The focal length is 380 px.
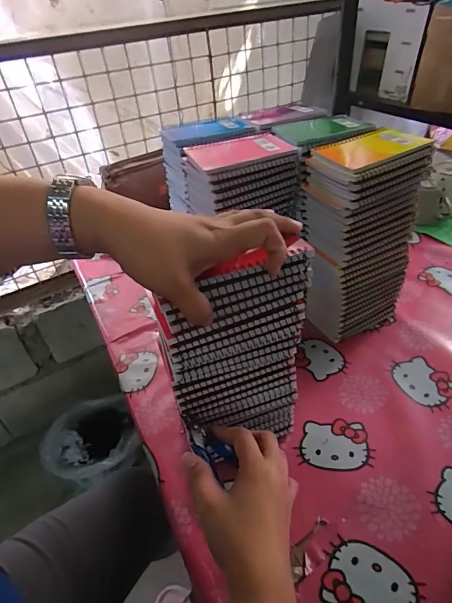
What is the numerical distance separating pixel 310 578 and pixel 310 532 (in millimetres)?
41

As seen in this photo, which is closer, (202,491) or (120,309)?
(202,491)

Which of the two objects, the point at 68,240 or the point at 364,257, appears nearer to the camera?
the point at 68,240

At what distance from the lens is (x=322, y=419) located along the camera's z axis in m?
0.503

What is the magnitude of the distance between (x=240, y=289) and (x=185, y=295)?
0.183 feet

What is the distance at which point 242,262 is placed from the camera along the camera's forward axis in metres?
0.304

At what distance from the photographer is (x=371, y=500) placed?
421mm

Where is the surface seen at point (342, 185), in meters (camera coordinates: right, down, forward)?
(0.141, -0.140, 0.454)

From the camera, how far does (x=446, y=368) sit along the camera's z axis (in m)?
0.545

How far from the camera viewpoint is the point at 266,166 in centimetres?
48.7

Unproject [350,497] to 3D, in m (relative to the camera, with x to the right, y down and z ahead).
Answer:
(0.142, 0.222, 0.426)

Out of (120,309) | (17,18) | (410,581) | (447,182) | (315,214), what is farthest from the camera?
(17,18)

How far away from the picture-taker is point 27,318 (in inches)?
40.94

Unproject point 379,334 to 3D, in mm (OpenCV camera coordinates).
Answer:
(250, 54, 610)

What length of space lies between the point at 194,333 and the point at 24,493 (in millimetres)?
1242

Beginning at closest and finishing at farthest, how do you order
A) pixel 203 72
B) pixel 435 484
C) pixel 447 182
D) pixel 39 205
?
pixel 39 205 → pixel 435 484 → pixel 447 182 → pixel 203 72

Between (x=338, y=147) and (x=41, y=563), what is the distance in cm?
64.4

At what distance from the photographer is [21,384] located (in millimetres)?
1112

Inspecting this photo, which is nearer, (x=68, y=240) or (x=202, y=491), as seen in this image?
(x=68, y=240)

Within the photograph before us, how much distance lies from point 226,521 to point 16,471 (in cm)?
123.7

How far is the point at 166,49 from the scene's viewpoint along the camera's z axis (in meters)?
0.913

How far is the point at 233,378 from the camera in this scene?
1.265ft

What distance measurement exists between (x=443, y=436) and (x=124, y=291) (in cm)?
58.3
